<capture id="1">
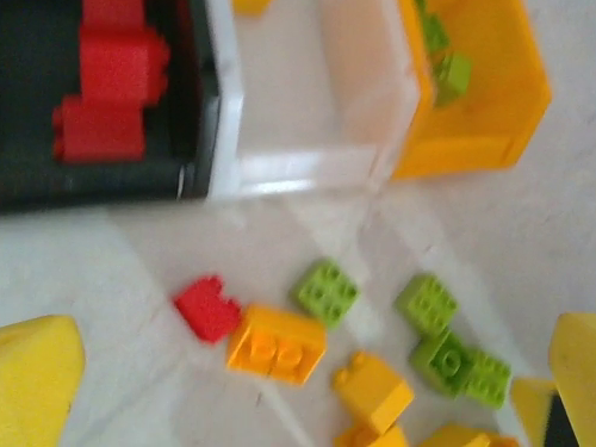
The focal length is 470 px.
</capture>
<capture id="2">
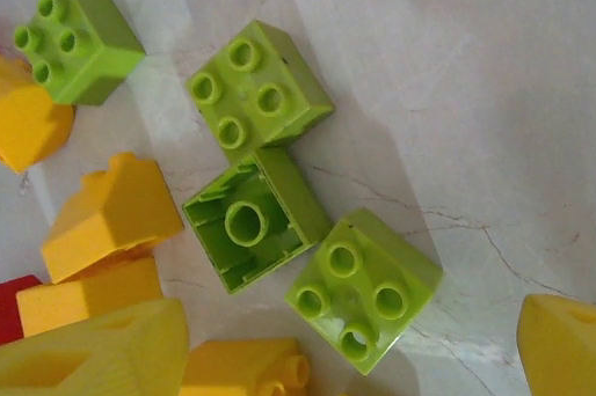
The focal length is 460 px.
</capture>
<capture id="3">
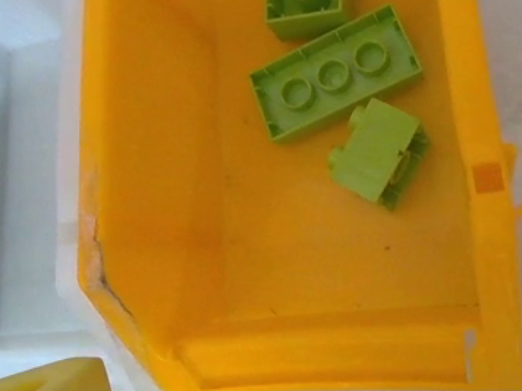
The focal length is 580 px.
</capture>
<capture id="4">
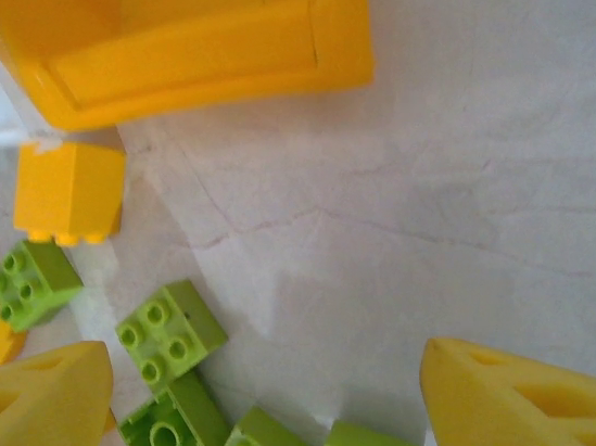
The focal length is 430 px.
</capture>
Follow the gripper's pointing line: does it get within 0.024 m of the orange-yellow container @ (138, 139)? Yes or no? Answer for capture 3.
No.
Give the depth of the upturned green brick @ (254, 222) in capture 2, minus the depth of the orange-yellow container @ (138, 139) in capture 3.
-0.050 m.
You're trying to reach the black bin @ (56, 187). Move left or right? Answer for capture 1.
Left.
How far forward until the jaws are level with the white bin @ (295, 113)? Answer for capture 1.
0.243 m.
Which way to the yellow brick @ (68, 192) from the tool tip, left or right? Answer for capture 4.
Left.
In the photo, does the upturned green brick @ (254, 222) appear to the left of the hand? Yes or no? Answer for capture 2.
Yes.
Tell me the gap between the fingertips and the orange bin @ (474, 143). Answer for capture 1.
0.271 m.
